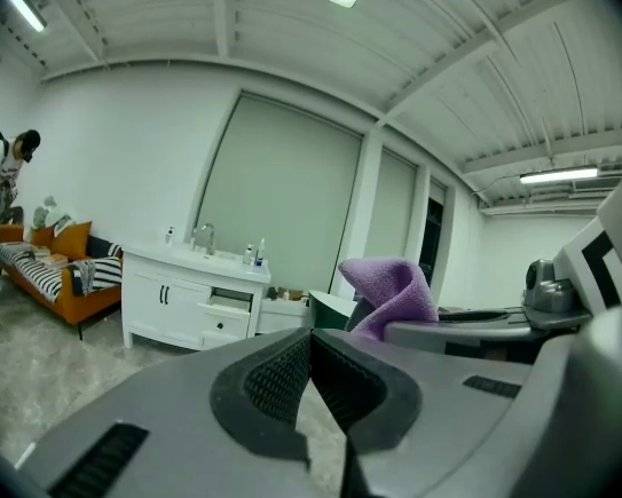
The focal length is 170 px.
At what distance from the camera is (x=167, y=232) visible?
1.177 m

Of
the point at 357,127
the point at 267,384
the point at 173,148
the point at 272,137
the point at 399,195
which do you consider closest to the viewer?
the point at 267,384

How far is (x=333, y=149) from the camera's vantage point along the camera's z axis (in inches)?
74.03

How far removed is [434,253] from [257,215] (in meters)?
2.941

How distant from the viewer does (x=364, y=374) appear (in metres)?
0.060

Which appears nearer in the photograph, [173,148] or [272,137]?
[173,148]

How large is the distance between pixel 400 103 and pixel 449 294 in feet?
9.973

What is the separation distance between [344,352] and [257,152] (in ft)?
6.382

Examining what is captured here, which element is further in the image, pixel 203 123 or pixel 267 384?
pixel 203 123

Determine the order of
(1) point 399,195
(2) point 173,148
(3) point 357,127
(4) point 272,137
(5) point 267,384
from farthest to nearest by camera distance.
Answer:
(1) point 399,195
(3) point 357,127
(4) point 272,137
(2) point 173,148
(5) point 267,384

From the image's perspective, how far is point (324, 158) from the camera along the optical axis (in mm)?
1854

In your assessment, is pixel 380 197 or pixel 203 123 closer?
pixel 203 123

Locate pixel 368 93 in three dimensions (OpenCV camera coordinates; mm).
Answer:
(678, -1822, 1551)

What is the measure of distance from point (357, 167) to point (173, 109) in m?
2.145

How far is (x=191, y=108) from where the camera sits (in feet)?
3.916

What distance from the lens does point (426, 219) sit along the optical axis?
102.67 inches

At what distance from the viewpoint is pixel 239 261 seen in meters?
1.413

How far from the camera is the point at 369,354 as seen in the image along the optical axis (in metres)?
0.070

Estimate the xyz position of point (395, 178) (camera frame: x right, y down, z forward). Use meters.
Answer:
(1.204, -1.003, 2.206)

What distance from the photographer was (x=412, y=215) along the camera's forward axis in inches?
90.84

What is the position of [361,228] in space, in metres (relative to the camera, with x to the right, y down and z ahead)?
(0.562, -0.229, 1.875)

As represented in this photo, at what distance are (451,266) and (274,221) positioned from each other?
116.84 inches

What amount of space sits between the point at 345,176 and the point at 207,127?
5.145ft
